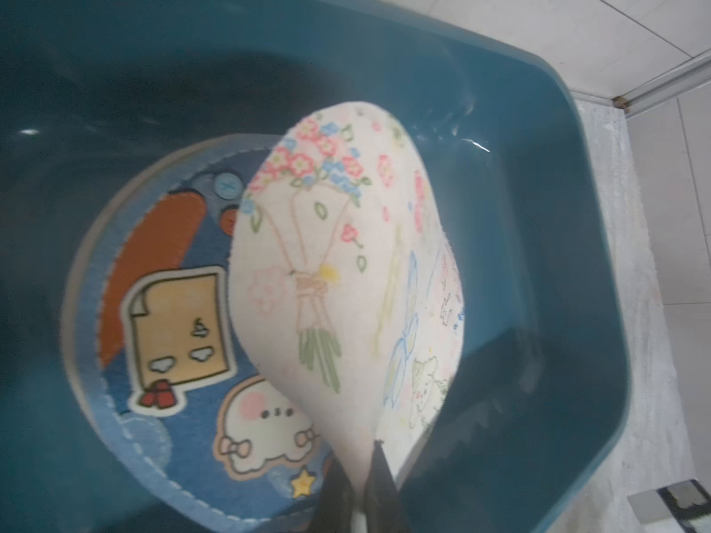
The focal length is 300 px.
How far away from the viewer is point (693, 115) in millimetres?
424

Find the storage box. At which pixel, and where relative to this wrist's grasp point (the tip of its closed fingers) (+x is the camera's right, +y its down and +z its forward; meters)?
[589,239], offset (0.169, -0.071, 0.120)

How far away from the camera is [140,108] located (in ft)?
0.45

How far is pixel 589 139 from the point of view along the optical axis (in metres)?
0.38

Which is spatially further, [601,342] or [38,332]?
[601,342]

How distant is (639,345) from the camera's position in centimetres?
38.7

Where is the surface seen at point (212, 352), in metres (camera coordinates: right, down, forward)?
(-0.063, 0.036, 0.134)

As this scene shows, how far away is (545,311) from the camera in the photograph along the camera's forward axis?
248 mm

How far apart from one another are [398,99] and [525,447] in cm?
23.2

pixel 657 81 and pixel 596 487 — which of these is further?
pixel 657 81

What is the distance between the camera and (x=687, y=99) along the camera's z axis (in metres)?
0.43

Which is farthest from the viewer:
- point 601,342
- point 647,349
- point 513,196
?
point 647,349

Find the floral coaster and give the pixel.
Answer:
(313,257)

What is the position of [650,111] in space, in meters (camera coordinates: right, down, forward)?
(0.457, -0.225, 0.456)

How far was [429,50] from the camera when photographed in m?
0.16

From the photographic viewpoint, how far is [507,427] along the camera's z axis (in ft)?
0.73

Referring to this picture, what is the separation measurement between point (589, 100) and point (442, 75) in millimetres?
380

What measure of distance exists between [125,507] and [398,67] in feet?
0.77

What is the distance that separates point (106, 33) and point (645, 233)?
2.039 ft
